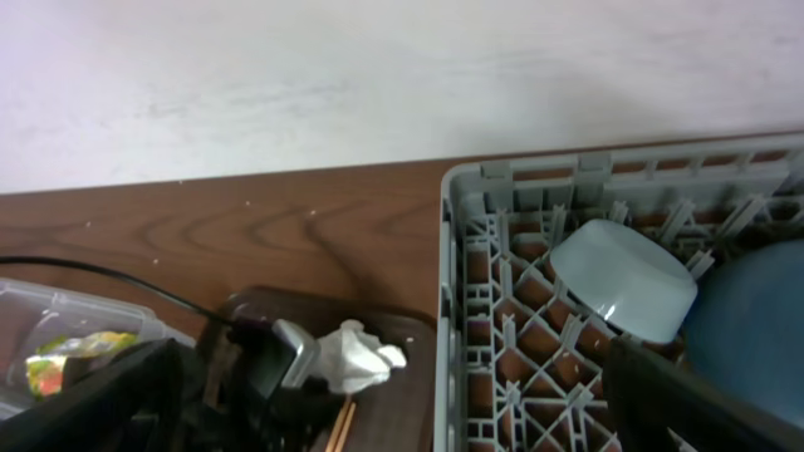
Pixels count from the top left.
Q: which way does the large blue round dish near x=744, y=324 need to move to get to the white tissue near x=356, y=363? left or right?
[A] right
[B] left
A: B
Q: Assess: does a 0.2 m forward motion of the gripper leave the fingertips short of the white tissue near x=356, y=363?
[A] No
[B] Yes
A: B
